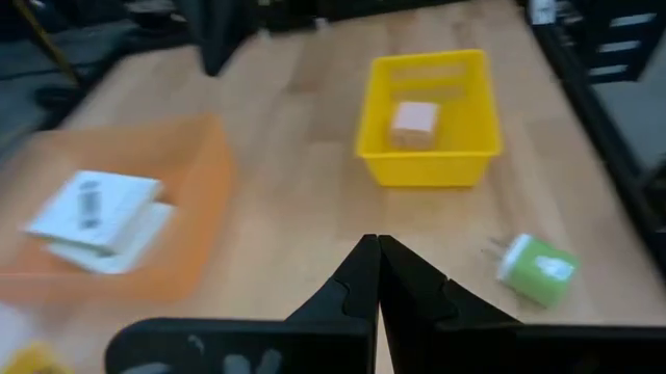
closer: the pink block located at [414, 118] or the spot at pixel [58, 32]:
the pink block located at [414, 118]
the spot at pixel [289, 249] depth from viewpoint:
12 in
the spot at pixel [486, 272] z distance from camera:
10 in
farther object (the spot at pixel [57, 105] | the spot at pixel [465, 145]):
the spot at pixel [57, 105]
the spot at pixel [449, 255] depth (from camera):
11 in
point-to-point distance the pink block located at [414, 118]–the spot at pixel [449, 255]:
6 in
sensor-to-spot at pixel [80, 54] distance:
123 in
